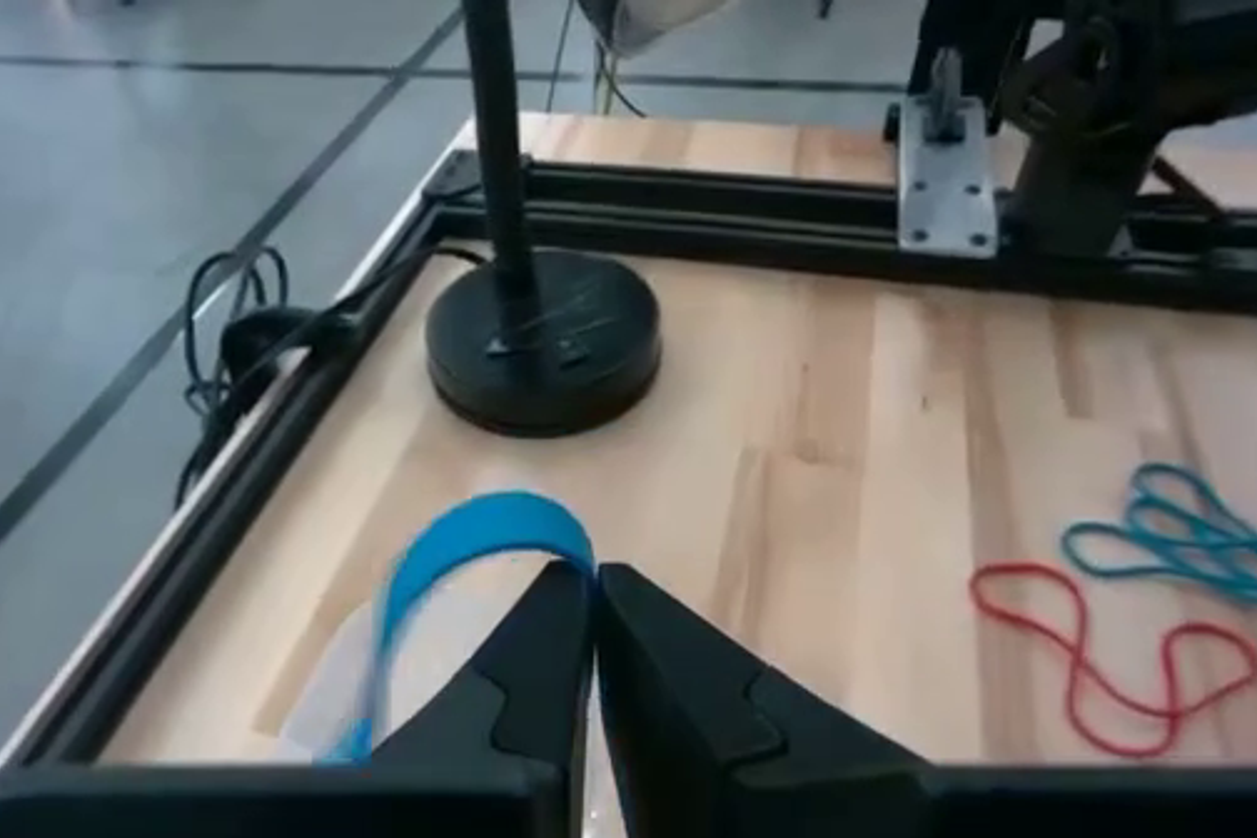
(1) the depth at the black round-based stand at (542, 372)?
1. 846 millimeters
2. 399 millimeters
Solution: 2. 399 millimeters
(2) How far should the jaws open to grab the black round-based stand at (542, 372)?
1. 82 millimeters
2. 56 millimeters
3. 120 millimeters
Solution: 3. 120 millimeters
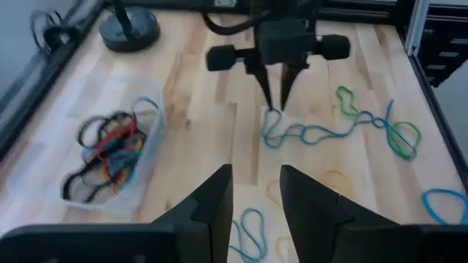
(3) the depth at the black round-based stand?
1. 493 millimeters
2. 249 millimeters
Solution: 1. 493 millimeters
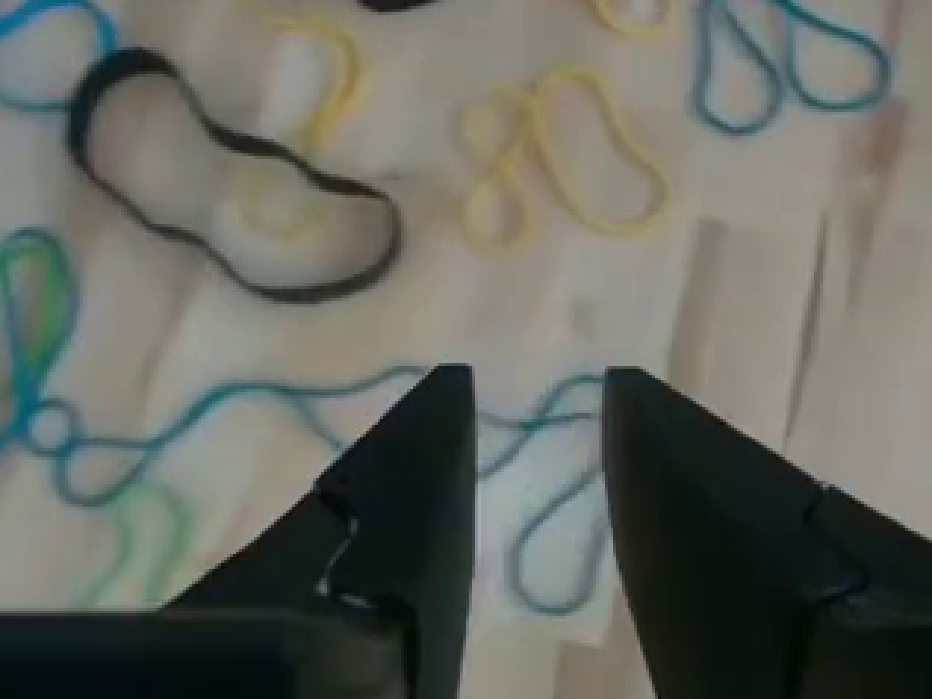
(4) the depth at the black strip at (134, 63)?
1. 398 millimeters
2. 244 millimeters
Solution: 1. 398 millimeters
